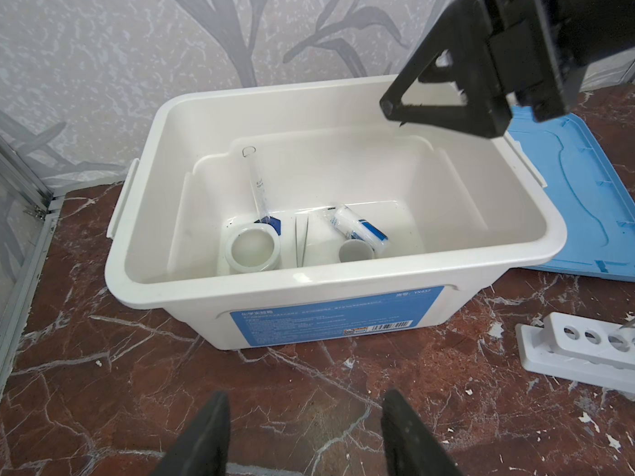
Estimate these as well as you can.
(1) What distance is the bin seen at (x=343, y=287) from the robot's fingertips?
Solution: Approx. 119mm.
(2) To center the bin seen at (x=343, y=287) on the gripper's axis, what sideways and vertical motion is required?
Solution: 27mm to the right / 37mm down.
